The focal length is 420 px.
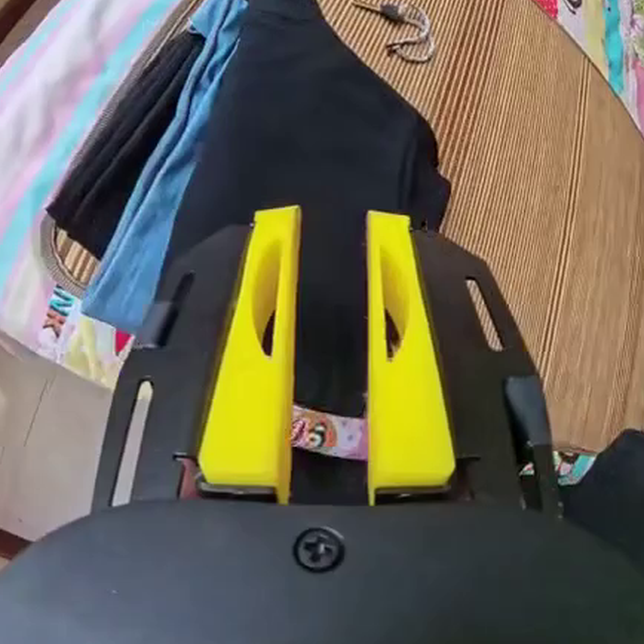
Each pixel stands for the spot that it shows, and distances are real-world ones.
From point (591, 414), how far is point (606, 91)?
871 mm

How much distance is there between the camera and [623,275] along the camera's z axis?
921 millimetres

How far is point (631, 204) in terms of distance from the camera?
94.3 centimetres

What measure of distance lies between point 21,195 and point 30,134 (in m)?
0.08

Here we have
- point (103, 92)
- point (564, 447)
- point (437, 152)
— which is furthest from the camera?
point (564, 447)

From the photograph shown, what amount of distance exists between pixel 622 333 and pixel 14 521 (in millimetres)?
1850

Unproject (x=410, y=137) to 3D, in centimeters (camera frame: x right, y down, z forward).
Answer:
(11.8, -24.1, 50.7)

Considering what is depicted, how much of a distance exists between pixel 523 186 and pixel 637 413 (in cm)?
79.2

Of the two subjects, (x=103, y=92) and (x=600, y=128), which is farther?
(x=600, y=128)

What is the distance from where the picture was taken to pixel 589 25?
2.784 ft

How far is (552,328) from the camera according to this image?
77.8 cm

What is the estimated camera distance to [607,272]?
0.88 metres

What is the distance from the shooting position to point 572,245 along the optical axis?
79.8 centimetres

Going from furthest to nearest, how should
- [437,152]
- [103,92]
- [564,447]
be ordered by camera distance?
[564,447]
[437,152]
[103,92]

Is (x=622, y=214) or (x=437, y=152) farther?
(x=622, y=214)

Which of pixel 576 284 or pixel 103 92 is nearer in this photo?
pixel 103 92

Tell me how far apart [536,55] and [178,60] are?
802 mm

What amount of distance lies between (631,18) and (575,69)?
2.452ft

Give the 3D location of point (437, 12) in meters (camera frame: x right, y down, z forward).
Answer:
(0.213, -0.555, 0.601)

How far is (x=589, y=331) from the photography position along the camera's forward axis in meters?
0.85

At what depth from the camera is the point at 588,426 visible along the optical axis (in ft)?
2.85

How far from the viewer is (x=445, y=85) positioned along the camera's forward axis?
62.0cm

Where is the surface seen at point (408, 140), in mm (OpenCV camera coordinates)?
(116, -238, 510)
